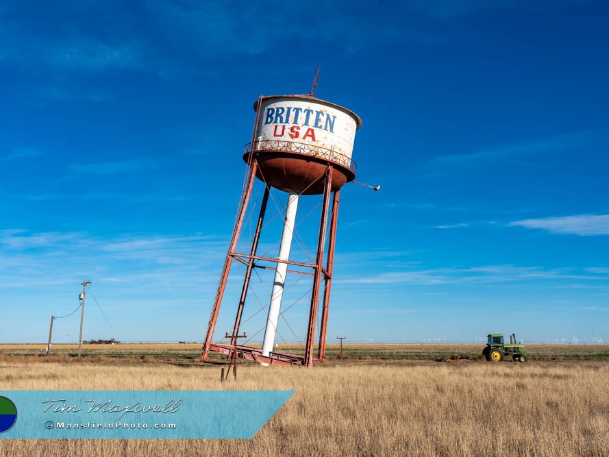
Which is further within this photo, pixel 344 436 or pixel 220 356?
pixel 220 356

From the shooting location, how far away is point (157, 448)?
8.15 m

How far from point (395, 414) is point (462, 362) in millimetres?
29000

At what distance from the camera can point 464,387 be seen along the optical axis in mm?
16504

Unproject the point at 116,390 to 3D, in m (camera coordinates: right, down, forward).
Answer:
(-5.34, 4.60, 14.00)

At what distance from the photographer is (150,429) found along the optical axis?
945 centimetres

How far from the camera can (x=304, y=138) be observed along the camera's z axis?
26266 millimetres

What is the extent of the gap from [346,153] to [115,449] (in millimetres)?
22181

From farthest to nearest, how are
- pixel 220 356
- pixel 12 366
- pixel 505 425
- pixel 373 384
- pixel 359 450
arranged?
pixel 220 356
pixel 12 366
pixel 373 384
pixel 505 425
pixel 359 450

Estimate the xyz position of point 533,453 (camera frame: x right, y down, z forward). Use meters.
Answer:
(3.69, 3.61, 8.03)

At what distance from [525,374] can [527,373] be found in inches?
21.9

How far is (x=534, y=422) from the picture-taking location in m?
10.8

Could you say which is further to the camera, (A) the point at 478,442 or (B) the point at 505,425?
(B) the point at 505,425

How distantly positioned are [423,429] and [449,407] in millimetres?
3423

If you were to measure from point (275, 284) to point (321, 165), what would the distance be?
22.9 feet

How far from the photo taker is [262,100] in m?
27.7

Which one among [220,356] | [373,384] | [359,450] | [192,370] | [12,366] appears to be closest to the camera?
[359,450]

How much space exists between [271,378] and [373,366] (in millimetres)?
10830

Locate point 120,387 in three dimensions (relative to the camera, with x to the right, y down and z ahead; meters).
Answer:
(-5.64, 4.86, 15.12)

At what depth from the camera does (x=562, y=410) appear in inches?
484

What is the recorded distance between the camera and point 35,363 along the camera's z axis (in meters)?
31.8

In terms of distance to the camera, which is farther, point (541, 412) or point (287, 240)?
point (287, 240)

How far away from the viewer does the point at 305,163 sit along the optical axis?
26.4 m
